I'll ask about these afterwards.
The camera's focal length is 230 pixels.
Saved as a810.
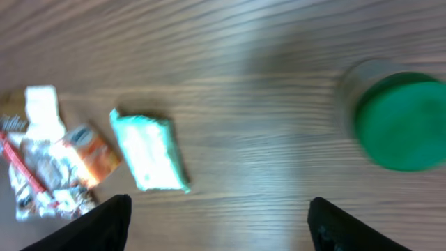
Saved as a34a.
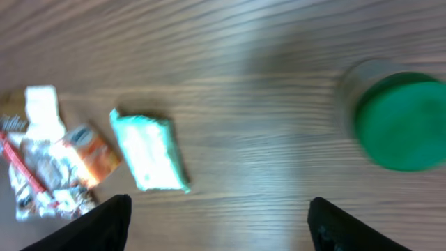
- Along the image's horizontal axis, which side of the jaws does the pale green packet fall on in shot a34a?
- Left
